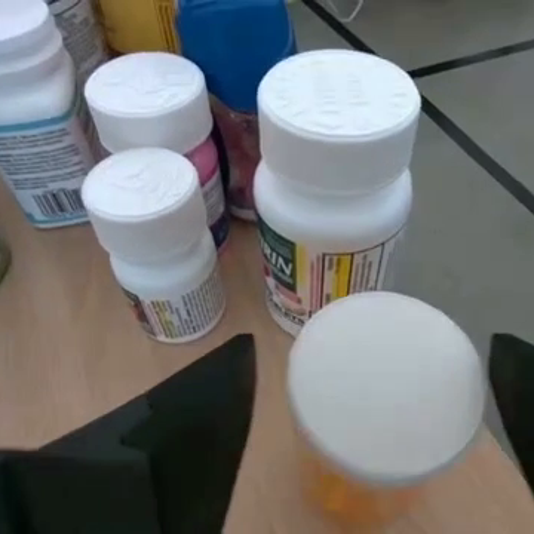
Checking: how far is the white cap @ column 387, row 384 from my camera right now?
A: 1.3 in
B: 0.7 in
C: 4.2 in
D: 2.3 in
Answer:
C
Is the white cap @ column 387, row 384 more than 0.8 in in width?
A: Yes
B: No
Answer:
A
